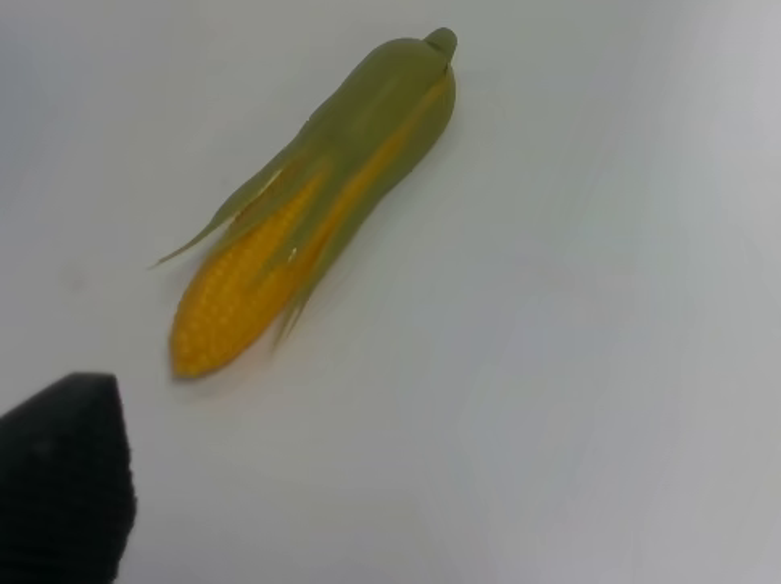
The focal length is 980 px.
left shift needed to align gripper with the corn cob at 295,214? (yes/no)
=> yes
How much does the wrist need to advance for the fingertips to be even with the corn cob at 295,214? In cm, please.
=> 27.5 centimeters
